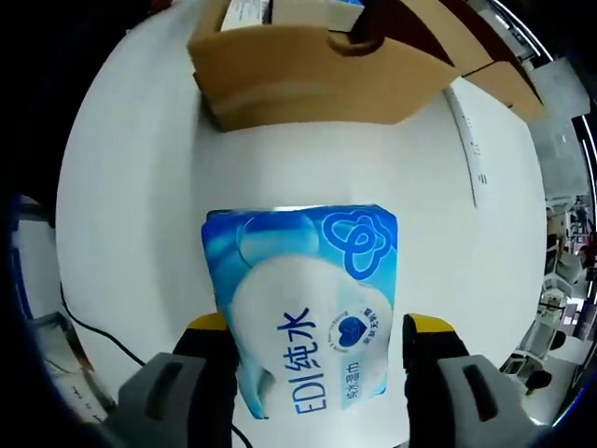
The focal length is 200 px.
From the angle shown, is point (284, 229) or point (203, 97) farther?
point (203, 97)

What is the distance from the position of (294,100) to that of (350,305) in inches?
4.81

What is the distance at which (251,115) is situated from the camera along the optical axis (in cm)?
11.7

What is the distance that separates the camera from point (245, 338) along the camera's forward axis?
7.2 cm

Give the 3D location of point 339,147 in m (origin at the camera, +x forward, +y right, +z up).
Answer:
(0.147, 0.021, 0.064)

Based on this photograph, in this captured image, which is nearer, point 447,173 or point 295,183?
point 295,183

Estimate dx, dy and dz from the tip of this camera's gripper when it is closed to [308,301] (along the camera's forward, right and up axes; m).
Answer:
(-0.052, -0.013, 0.026)

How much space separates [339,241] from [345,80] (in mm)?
91

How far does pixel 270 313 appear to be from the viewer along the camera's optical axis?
2.87 inches

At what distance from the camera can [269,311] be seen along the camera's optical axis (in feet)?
0.24

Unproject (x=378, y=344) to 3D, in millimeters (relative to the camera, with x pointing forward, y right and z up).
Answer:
(83, 33, -59)

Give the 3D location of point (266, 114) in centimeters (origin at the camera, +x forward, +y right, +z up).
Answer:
(12.0, -3.3, 8.0)

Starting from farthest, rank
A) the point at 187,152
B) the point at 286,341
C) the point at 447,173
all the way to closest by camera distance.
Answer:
the point at 447,173 > the point at 187,152 > the point at 286,341

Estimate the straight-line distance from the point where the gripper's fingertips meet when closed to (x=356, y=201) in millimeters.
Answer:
82

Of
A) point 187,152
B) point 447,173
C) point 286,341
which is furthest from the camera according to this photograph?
point 447,173

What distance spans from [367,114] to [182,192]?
15.4 cm

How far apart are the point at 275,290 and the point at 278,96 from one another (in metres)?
0.11

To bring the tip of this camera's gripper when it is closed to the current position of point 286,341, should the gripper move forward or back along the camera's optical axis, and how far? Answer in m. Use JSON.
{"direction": "back", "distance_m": 0.055}

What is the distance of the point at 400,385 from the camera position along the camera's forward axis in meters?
0.16

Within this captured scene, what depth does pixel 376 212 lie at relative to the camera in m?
0.10

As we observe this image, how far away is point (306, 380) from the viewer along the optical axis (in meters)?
0.07

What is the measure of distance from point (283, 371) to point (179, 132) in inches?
7.20

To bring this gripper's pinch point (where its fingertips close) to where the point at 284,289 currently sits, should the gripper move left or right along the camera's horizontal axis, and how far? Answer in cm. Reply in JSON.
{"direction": "left", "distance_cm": 2.2}

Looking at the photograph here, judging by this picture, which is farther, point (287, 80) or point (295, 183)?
point (295, 183)

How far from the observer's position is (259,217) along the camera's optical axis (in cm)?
8.5

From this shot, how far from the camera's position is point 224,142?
0.13 meters

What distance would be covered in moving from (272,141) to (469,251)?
238 millimetres
